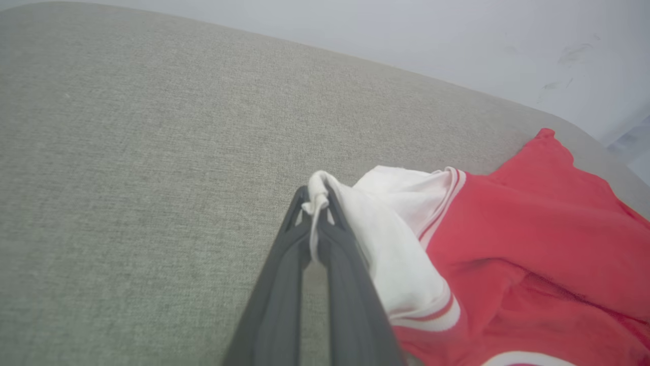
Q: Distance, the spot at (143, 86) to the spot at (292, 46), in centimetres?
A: 21.8 centimetres
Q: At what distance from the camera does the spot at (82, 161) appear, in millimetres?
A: 151 millimetres
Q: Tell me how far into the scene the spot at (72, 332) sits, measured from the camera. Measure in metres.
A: 0.102 metres
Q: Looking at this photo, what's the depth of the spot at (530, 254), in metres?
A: 0.184 metres
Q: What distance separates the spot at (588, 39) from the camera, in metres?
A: 0.597 metres
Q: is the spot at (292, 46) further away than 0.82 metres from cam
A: Nope
